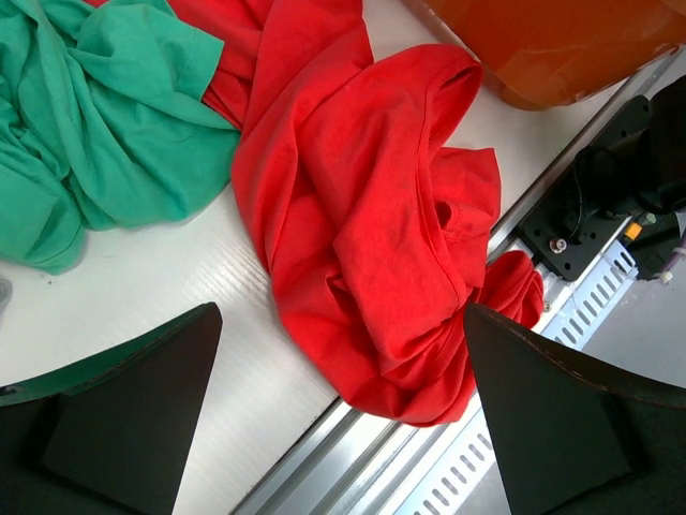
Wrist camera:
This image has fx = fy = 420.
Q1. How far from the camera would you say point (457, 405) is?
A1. roughly 303 millimetres

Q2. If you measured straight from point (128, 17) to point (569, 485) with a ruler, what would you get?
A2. roughly 320 millimetres

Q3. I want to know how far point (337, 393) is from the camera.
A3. roughly 317 millimetres

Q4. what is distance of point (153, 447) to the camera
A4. roughly 100 millimetres

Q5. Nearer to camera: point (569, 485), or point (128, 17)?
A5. point (569, 485)

